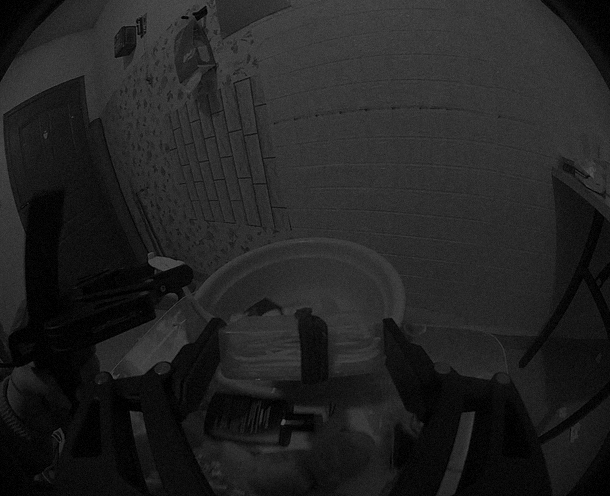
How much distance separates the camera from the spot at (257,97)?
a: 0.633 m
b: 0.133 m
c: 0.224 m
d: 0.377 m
a
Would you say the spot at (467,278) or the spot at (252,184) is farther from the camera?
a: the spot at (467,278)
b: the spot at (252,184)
b
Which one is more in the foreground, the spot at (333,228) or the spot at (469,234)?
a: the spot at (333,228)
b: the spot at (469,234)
b
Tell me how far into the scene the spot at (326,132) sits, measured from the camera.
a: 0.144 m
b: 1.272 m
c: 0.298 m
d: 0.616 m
d
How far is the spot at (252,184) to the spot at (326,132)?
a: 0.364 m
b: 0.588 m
a
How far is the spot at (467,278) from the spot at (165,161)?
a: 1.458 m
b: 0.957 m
a
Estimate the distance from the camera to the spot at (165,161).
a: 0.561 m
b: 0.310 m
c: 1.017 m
c
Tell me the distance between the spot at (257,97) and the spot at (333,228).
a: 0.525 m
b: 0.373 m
a
